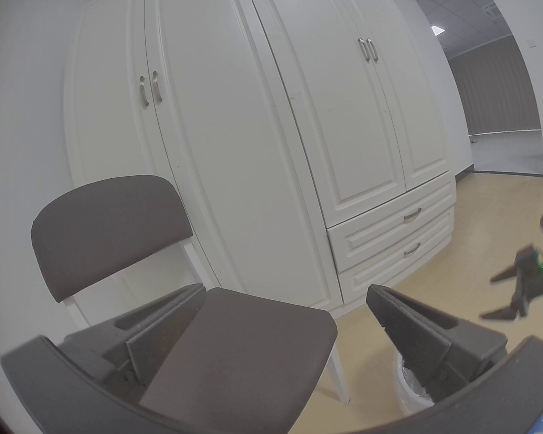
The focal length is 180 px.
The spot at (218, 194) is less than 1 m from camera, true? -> yes
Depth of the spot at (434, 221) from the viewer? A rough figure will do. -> 0.67 m
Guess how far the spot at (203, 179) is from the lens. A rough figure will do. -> 0.49 m
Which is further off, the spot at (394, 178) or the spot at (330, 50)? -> the spot at (394, 178)
